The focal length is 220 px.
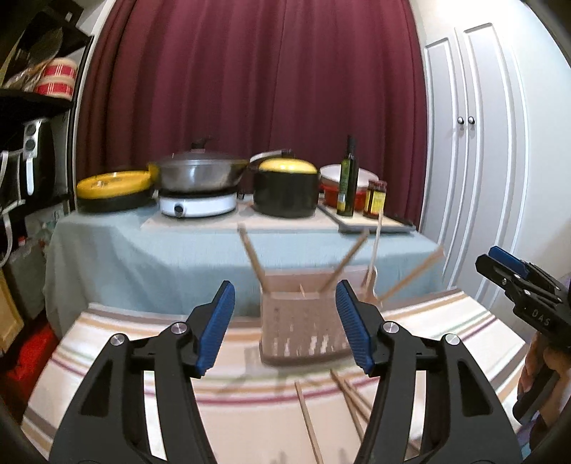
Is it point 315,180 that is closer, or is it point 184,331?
point 184,331

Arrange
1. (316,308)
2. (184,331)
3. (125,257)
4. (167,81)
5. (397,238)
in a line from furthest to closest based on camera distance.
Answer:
(167,81) > (397,238) > (125,257) > (316,308) > (184,331)

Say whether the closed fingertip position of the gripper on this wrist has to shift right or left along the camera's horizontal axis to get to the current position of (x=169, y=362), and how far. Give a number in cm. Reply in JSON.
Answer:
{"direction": "left", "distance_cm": 3.8}

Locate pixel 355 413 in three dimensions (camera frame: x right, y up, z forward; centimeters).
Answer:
(9.5, -25.0, 21.3)

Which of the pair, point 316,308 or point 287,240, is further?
point 287,240

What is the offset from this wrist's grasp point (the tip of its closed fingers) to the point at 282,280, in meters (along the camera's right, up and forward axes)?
(-0.004, -0.038, 0.188)

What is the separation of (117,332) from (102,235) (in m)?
0.275

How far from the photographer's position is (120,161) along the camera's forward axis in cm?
79.5

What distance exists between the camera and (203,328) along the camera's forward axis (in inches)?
3.04

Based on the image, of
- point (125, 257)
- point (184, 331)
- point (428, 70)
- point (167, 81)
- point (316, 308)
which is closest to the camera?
point (184, 331)

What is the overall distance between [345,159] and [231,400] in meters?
0.669

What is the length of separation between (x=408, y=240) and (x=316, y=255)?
336 mm

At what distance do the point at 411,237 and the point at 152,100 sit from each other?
1.188 metres

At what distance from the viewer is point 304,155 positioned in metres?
0.977

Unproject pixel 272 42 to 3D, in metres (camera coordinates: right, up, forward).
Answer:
(-0.061, 0.889, 0.752)

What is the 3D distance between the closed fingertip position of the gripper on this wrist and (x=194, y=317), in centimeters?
6.1

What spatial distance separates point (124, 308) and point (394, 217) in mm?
930

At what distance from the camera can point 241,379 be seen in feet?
0.895

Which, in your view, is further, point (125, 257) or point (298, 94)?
point (298, 94)

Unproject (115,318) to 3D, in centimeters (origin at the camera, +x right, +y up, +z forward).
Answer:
(-35.9, -18.4, 33.4)

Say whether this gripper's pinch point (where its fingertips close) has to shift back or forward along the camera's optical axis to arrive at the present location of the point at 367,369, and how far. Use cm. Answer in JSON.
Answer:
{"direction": "back", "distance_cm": 6.7}

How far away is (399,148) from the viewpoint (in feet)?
2.986

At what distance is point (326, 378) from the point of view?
28.1 cm

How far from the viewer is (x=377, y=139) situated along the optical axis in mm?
981

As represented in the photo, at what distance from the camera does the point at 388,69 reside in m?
0.826

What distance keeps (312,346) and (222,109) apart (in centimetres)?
94.9

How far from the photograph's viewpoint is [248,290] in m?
0.516
